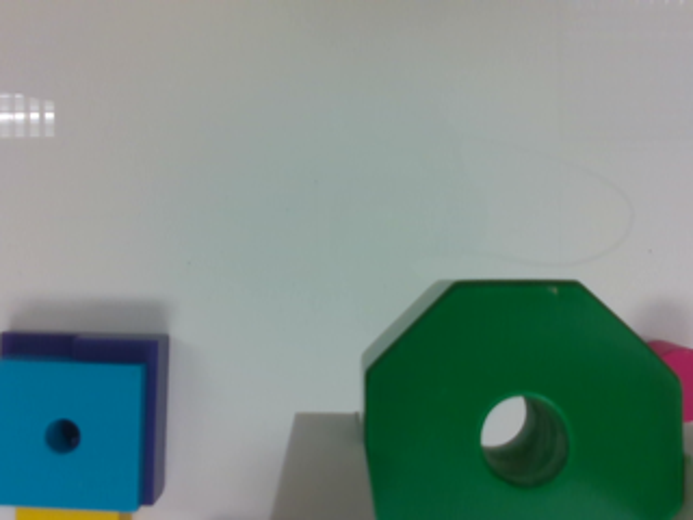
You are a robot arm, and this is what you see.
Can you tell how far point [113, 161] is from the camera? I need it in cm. 32.9
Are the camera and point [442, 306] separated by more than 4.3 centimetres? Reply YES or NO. YES
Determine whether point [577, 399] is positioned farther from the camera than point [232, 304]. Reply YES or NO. NO
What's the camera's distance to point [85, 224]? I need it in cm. 33.0
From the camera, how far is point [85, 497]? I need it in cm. 30.6
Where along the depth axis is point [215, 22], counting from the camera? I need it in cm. 32.7
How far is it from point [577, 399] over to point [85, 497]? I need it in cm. 26.7
